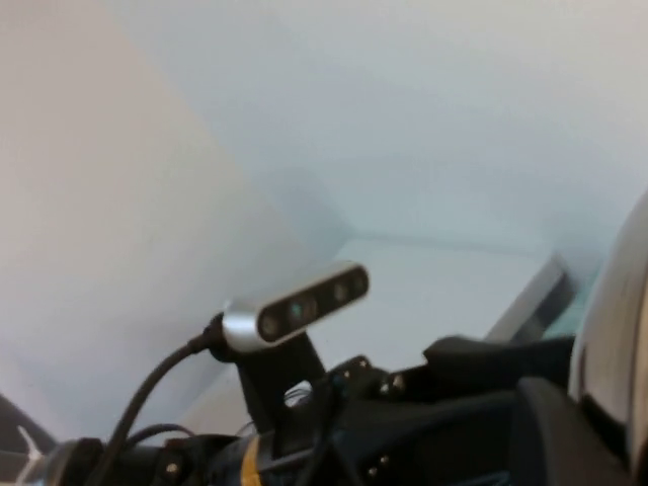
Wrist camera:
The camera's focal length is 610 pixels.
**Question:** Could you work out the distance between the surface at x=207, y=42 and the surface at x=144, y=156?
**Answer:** 261 mm

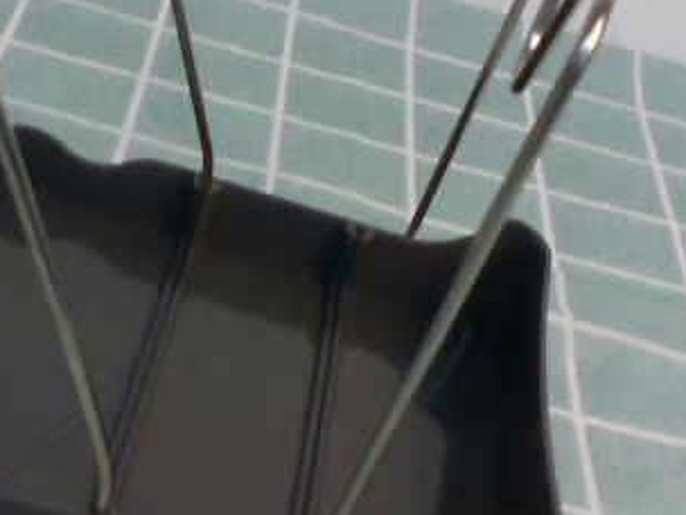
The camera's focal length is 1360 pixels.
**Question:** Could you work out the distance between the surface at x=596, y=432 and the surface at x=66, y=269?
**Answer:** 179 mm

